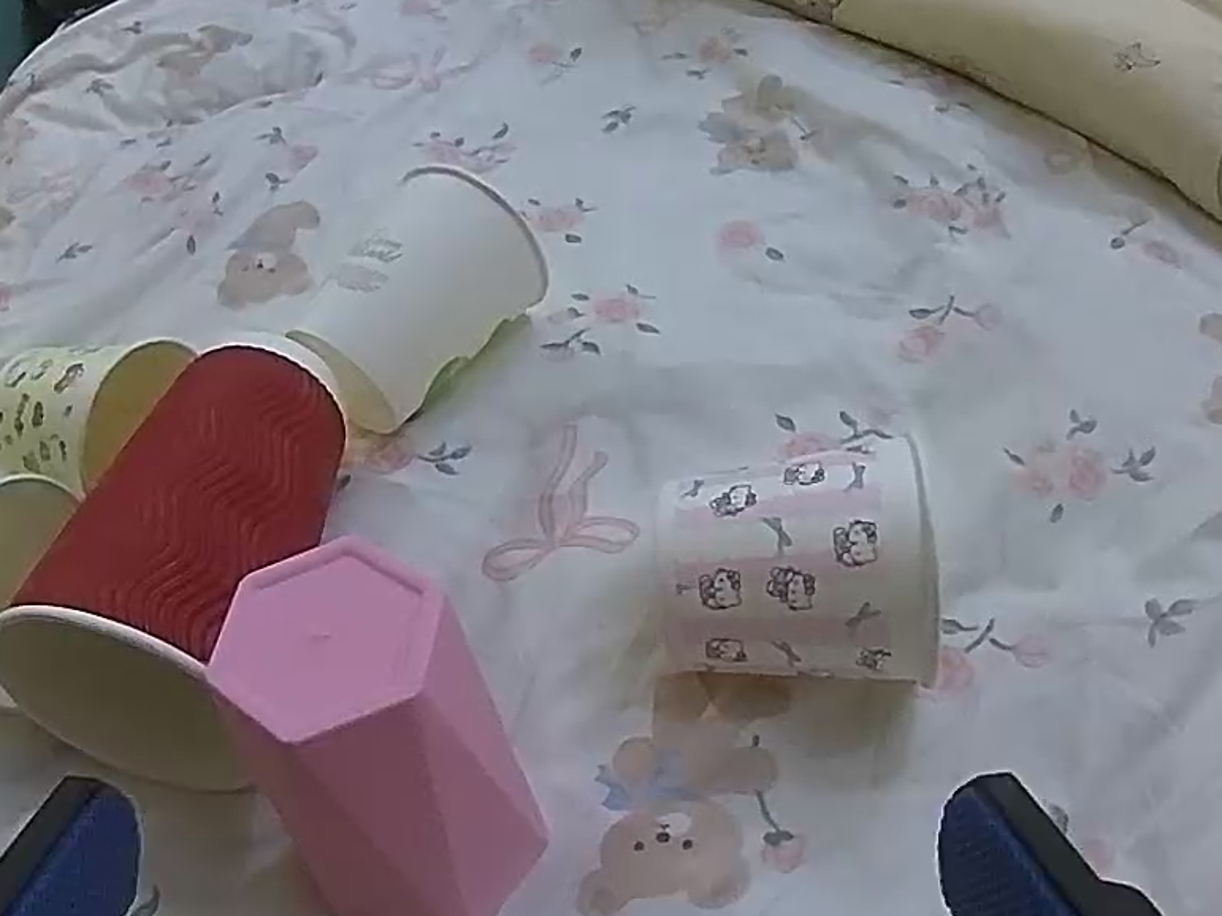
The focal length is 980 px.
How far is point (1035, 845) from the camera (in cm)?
8.9
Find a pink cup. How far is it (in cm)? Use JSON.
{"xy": [343, 672], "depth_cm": 18.5}
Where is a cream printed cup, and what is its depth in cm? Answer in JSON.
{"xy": [62, 408], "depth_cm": 29.4}
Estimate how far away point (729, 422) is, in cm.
33.7
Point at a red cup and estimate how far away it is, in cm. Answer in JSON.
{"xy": [229, 473], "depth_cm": 26.4}
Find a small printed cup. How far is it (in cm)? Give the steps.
Position in the image: (801, 564)
Endpoints: (660, 573), (934, 559)
Size in pixels = √((934 − 660)² + (573 − 559)²) = 274 px
Actual size ≈ 6.9 cm
Depth = focal length × actual size ÷ size in pixels = 980 × 6.9 ÷ 274 = 24.7 cm
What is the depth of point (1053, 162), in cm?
39.3
